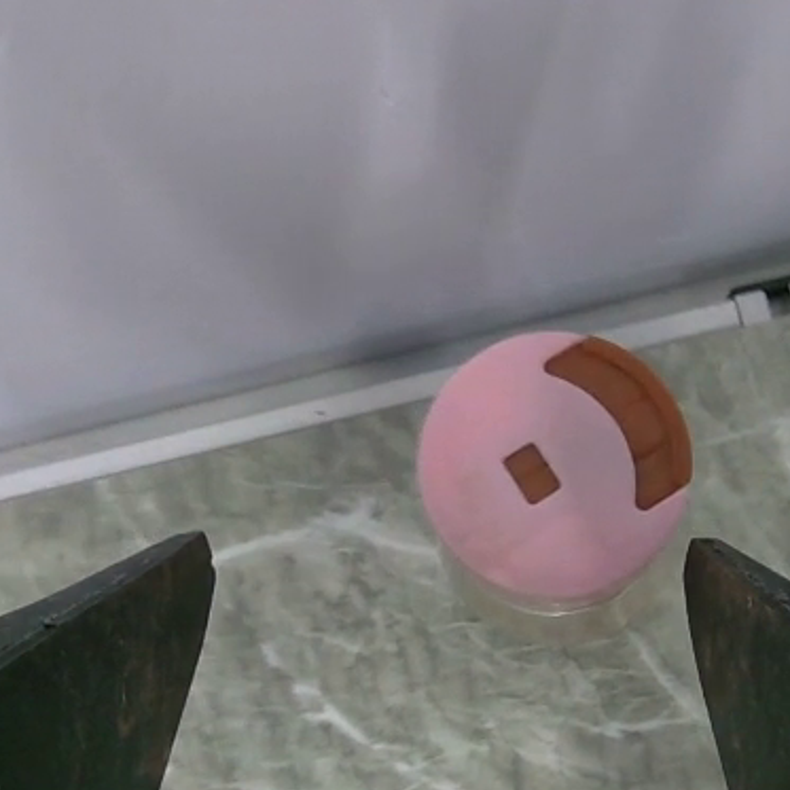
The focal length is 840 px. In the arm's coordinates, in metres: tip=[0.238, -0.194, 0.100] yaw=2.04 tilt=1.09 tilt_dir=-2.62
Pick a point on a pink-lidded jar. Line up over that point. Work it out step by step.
Pink-lidded jar: at (553, 473)
Spot straight below the gripper: (443, 560)
Error right in the picture ≈ 0.020 m
Error up in the picture ≈ 0.013 m
Picture right, in the arm's axes = (cos(yaw), sin(yaw)) = (cos(2.04), sin(2.04)) = (-0.452, 0.892)
Picture up, in the arm's axes = (-sin(yaw), cos(yaw)) = (-0.892, -0.452)
Move = error right · picture right + error up · picture up = 0.020 · (-0.452, 0.892) + 0.013 · (-0.892, -0.452) = (-0.021, 0.012) m
Target = tip + move = (0.238, -0.194) + (-0.021, 0.012) = (0.217, -0.182) m
Length of the move = √((-0.021)² + 0.012²) = 0.024 m
Lined up already (within 0.02 m)? 0.024 ≥ 0.02, so no
